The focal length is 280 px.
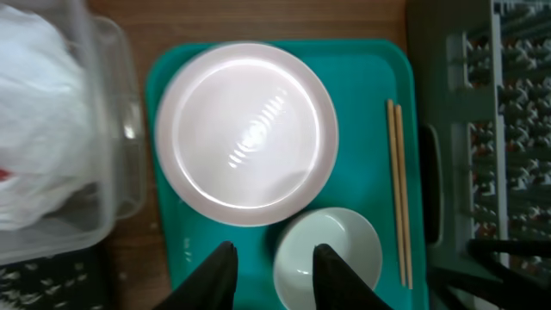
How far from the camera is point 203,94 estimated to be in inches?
11.00

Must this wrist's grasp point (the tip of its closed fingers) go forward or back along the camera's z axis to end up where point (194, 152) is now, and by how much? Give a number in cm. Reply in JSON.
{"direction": "forward", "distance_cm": 18.6}

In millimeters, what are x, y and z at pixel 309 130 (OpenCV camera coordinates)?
(37, -28, 311)

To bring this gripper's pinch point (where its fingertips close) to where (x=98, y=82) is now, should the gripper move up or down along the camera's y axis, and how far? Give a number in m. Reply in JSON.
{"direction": "up", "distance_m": 0.081}

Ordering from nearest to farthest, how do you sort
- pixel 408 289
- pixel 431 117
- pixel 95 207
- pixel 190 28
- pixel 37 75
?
1. pixel 37 75
2. pixel 95 207
3. pixel 190 28
4. pixel 431 117
5. pixel 408 289

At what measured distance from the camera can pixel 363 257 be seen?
1.006ft

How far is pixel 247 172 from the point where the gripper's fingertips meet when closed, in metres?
0.207

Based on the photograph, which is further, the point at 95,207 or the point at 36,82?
the point at 95,207

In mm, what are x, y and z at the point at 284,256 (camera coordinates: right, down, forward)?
(9, 112, 312)

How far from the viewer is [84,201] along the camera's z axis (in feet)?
0.852

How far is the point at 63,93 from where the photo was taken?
0.234 metres

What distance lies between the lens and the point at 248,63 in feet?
0.931

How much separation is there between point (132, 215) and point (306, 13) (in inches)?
11.27

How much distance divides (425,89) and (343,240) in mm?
208

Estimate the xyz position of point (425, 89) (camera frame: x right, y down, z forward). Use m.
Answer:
(0.182, -0.081, 0.338)

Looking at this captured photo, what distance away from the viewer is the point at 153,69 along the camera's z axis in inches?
10.38

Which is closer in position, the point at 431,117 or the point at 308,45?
the point at 308,45

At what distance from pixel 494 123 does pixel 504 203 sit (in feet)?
0.261

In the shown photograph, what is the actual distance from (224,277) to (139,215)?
0.241 m

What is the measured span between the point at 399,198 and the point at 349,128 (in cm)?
11.4

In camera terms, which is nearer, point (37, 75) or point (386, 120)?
point (37, 75)

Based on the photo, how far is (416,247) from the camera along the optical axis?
35.9 centimetres

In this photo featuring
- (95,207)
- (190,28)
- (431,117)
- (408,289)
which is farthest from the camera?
(408,289)

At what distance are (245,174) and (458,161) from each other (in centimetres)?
23.7

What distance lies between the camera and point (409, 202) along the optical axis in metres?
0.359

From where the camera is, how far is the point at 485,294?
0.601 feet

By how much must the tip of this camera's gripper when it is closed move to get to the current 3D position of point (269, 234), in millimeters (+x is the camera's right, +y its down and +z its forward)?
(-7, 54, 219)
